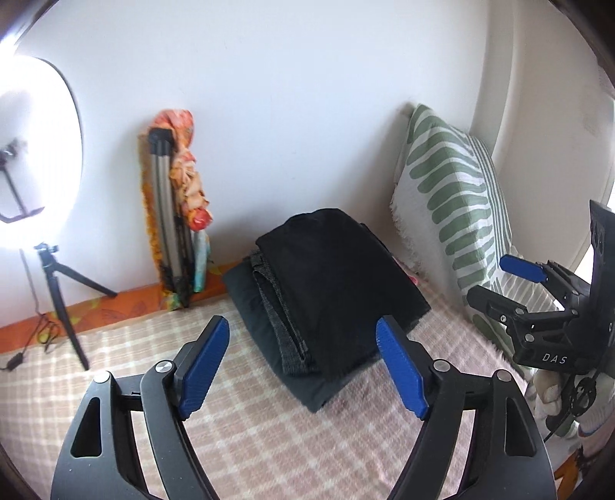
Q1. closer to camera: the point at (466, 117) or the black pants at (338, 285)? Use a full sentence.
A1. Of the point at (466, 117) and the black pants at (338, 285), the lower depth value goes to the black pants at (338, 285).

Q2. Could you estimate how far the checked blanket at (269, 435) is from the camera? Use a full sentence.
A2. The z-distance from the camera to the checked blanket at (269, 435) is 23.1 centimetres.

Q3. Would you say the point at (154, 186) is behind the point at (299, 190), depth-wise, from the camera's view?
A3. No

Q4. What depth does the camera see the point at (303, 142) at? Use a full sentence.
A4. The image puts the point at (303, 142) at a depth of 37.6 centimetres.

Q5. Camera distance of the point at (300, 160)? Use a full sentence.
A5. The point at (300, 160) has a depth from the camera of 39.4 centimetres.

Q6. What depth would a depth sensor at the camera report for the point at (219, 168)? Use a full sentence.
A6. Looking through the camera, the point at (219, 168) is about 32.7 centimetres away.

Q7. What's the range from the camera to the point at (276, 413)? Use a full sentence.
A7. From the lens, the point at (276, 413) is about 25.7 centimetres away.

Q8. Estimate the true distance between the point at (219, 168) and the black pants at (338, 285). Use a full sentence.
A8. The estimated distance from the black pants at (338, 285) to the point at (219, 168) is 24.4 centimetres.

